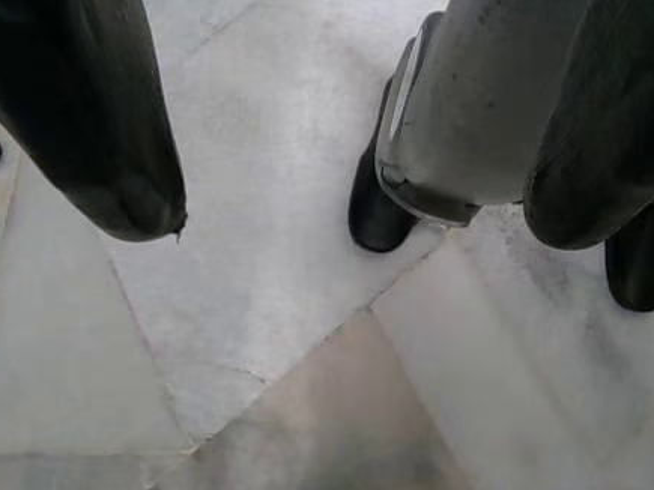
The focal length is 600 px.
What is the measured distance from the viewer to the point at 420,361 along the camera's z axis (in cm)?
58.7

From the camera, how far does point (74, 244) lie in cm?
59.3

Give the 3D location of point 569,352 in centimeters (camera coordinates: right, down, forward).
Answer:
(24.3, 10.8, 59.1)

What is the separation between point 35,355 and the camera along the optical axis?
1.899ft

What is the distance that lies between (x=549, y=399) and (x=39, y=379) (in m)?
0.496

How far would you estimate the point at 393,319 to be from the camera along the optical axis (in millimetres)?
593

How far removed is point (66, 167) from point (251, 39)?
584 mm

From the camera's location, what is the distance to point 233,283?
0.593 m

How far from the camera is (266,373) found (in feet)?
1.914

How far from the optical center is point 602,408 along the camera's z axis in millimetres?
584

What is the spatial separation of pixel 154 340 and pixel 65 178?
0.537 m

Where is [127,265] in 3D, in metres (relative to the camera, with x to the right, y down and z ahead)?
(-0.194, 0.020, 0.592)

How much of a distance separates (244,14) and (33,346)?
0.388m

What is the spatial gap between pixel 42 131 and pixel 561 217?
74 mm

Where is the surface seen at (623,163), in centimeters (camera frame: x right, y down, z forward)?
(3.7, -1.0, 7.4)

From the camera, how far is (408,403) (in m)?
0.582

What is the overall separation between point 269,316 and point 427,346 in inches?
6.23

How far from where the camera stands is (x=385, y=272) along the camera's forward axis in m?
0.599
